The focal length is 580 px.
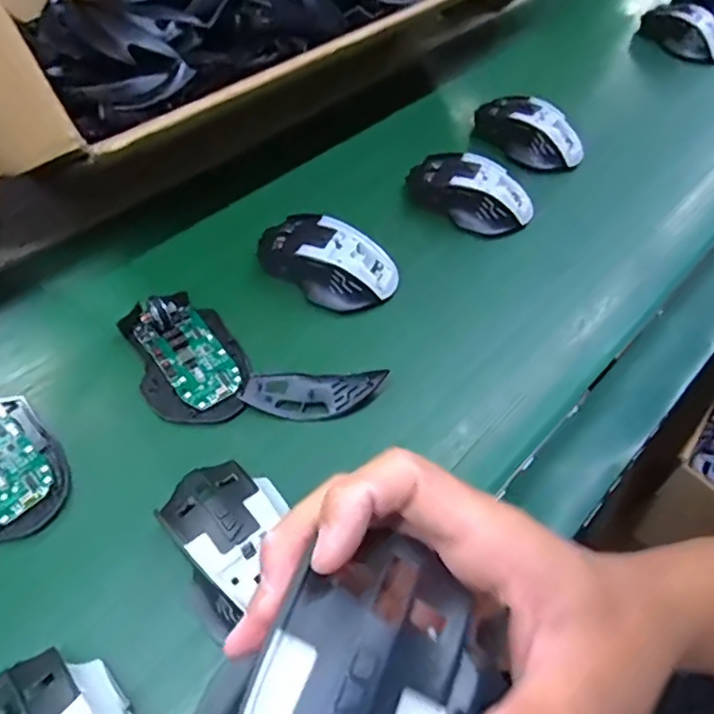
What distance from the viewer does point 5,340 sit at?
1.433 feet

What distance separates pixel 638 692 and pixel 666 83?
0.828 m

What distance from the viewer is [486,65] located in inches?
34.24

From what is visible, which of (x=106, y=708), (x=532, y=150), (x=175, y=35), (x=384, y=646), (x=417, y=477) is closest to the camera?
(x=384, y=646)

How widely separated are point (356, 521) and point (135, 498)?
9.78 inches

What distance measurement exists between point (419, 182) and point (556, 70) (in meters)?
0.484

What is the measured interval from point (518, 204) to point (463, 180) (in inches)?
2.30

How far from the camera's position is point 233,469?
36.3 centimetres

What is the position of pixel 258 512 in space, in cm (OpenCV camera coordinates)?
(-5.7, 8.9, 33.3)

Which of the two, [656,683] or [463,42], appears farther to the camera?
[463,42]

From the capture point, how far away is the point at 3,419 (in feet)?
1.261

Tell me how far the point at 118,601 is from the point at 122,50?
442mm

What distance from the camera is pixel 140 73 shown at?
51.3 centimetres

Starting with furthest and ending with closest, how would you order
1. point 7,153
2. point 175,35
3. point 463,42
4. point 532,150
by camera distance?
1. point 463,42
2. point 532,150
3. point 175,35
4. point 7,153

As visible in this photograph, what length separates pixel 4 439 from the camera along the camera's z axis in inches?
14.74

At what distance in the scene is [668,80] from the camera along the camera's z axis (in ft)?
2.541

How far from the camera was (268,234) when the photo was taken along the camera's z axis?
1.589 ft

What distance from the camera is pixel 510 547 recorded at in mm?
186

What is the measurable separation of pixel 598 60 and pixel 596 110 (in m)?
0.068

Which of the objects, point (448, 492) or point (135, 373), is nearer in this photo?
point (448, 492)

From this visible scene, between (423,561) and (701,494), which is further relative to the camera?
(701,494)

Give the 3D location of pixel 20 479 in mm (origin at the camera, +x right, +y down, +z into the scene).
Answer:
(-208, 76, 359)

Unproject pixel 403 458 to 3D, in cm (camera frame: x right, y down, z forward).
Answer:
(1.5, 3.3, 19.0)
